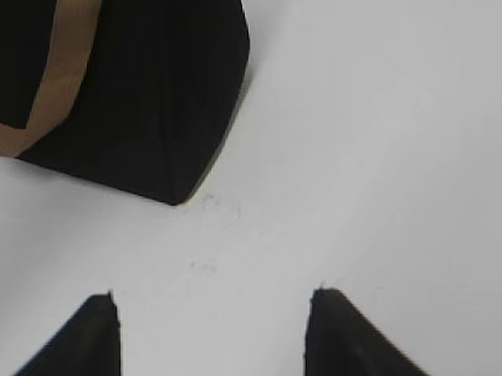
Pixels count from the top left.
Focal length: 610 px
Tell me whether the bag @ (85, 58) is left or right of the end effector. left
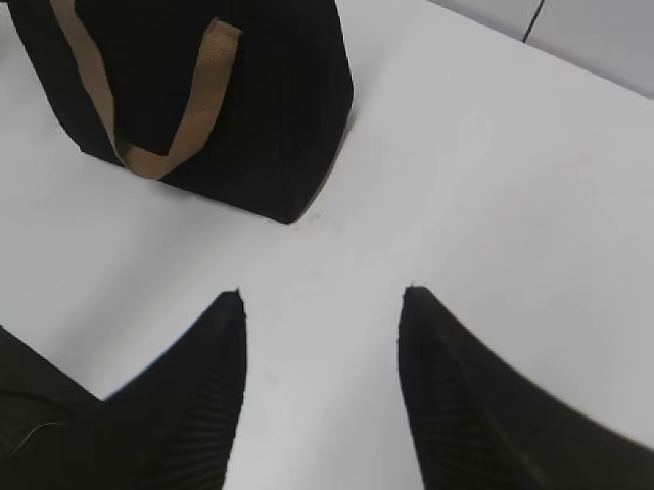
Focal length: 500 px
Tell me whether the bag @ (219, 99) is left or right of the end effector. left
